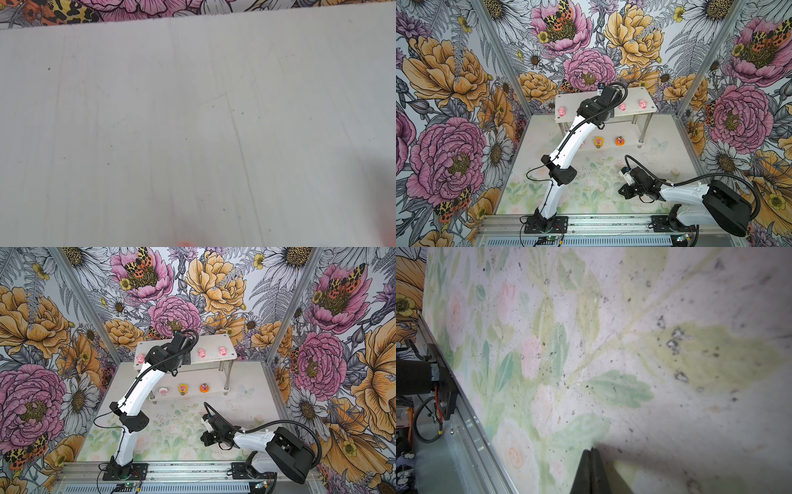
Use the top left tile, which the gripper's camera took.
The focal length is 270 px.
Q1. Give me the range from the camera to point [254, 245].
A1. Its depth is about 4.2 inches.

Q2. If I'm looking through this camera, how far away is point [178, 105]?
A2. That's 5.6 inches.

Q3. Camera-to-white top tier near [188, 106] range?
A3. Around 5.6 inches.

